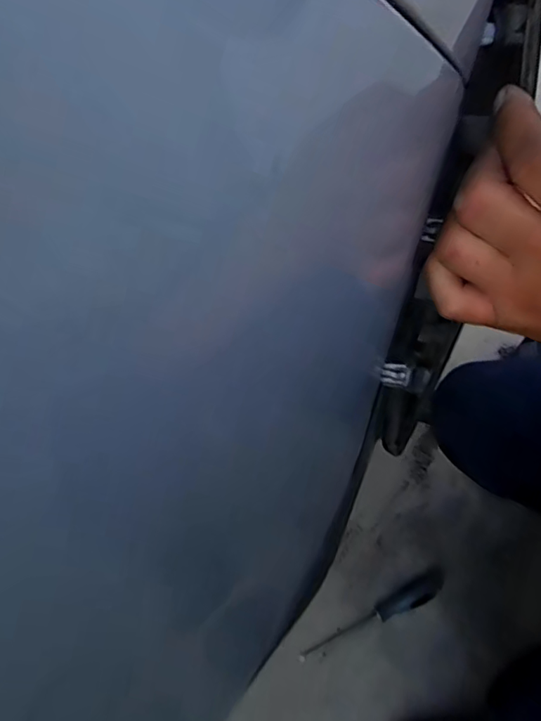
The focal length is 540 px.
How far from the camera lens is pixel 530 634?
0.736 meters

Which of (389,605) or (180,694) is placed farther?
(389,605)

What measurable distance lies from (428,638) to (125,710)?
41.8 cm

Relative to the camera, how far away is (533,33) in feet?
0.747

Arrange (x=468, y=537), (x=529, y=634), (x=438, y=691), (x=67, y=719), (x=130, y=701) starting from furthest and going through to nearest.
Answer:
(x=468, y=537) → (x=529, y=634) → (x=438, y=691) → (x=130, y=701) → (x=67, y=719)

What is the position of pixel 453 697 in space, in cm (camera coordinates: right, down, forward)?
(22.2, 40.9, 66.0)

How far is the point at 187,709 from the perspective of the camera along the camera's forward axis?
0.536m

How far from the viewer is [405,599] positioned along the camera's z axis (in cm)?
74.7

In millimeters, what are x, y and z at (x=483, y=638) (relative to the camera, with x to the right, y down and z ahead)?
(285, 372, 727)

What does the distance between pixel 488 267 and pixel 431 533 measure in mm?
669

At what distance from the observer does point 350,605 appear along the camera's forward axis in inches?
30.48

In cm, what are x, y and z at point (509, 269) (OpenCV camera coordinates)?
(10.5, -4.0, 24.0)

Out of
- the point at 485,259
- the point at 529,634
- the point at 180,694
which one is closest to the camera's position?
the point at 485,259

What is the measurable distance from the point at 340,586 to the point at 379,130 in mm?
624

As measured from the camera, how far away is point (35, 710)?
375mm

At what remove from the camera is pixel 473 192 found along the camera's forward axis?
22.8cm

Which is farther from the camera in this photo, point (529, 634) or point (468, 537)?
point (468, 537)

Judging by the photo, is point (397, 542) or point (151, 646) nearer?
point (151, 646)

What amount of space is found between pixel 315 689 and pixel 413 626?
0.161m

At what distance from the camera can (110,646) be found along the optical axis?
512mm

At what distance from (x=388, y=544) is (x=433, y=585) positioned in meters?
0.091

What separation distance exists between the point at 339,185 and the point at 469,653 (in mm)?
628

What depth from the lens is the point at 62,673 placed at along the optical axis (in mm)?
428
